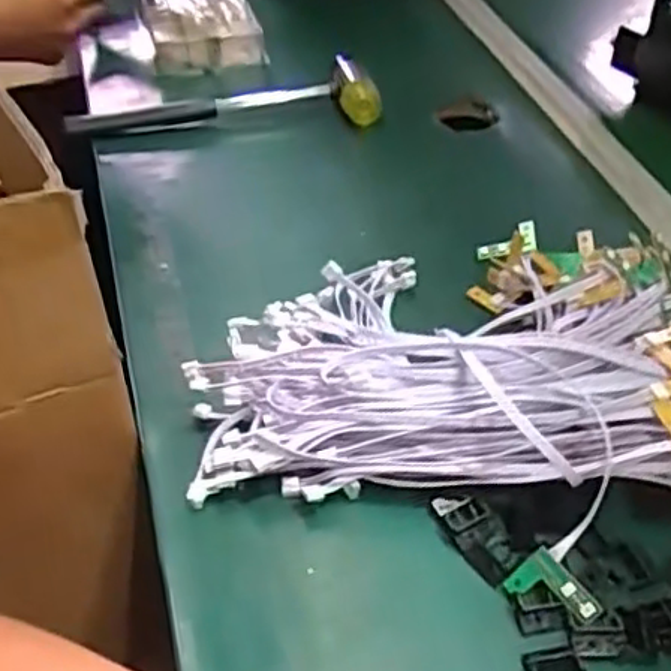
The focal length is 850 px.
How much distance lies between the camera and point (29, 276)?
41.2 cm

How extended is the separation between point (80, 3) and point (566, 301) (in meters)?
0.477

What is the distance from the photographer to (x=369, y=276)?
0.589 m

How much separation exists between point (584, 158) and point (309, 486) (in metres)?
0.430

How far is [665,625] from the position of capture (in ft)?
1.300

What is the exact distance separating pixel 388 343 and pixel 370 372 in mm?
24

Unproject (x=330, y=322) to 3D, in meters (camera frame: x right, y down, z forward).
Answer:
(-0.003, -0.007, 0.534)

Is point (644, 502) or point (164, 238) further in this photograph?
point (164, 238)

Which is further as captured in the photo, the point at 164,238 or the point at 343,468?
the point at 164,238

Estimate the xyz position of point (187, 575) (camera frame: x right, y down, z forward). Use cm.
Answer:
(-7.8, 12.7, 44.0)

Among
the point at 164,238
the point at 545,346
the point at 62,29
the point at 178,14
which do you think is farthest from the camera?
the point at 178,14

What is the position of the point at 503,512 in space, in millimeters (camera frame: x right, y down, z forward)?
(92, 97, 456)

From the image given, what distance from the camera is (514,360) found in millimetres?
475

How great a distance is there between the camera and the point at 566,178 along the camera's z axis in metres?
0.708

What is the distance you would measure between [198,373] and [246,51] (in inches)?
18.73

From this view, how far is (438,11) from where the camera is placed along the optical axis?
976mm

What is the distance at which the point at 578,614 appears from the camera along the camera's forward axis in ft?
1.319

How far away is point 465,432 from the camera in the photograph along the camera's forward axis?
18.02 inches

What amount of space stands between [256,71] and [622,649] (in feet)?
2.190

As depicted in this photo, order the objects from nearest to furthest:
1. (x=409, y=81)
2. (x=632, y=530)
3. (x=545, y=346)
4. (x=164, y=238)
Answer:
(x=632, y=530) → (x=545, y=346) → (x=164, y=238) → (x=409, y=81)

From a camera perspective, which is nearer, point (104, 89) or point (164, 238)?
point (164, 238)

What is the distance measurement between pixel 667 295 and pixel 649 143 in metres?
0.301

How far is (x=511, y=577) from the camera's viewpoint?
0.417 meters
